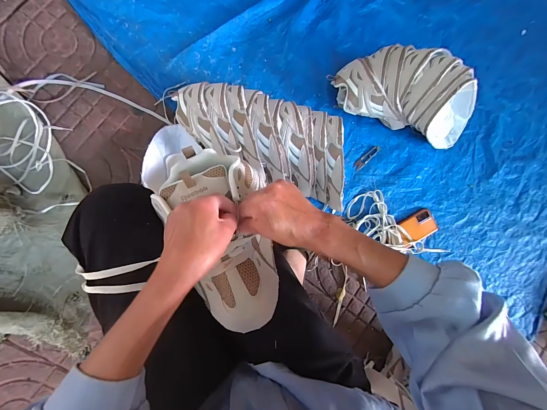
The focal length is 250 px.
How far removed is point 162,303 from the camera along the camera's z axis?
211 mm

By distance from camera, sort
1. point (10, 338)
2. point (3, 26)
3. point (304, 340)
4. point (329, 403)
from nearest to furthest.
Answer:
point (329, 403) < point (304, 340) < point (10, 338) < point (3, 26)

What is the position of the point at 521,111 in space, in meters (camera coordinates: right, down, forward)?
(0.816, -0.306, 0.830)

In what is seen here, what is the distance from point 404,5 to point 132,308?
1093 mm

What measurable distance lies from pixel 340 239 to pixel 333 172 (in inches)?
13.99

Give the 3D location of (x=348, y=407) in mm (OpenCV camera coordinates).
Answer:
(88, 239, 298)

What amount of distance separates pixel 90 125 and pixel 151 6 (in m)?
0.367

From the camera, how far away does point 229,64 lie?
728mm

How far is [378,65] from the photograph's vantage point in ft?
2.106

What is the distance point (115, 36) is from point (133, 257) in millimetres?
690

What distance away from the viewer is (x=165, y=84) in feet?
2.268

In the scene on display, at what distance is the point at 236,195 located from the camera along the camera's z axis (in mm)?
317

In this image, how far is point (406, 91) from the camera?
0.626m

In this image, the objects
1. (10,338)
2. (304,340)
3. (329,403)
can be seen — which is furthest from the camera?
(10,338)

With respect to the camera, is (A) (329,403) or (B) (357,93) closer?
(A) (329,403)

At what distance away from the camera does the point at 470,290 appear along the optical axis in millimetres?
245

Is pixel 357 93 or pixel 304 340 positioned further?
pixel 357 93

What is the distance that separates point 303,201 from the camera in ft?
0.950

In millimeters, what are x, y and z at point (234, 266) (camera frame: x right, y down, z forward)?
(-49, 78, 317)

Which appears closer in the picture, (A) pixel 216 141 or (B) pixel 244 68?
(A) pixel 216 141

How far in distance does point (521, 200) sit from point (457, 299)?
0.838 m

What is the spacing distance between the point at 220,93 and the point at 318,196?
1.136 feet

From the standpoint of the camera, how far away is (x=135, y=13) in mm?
686
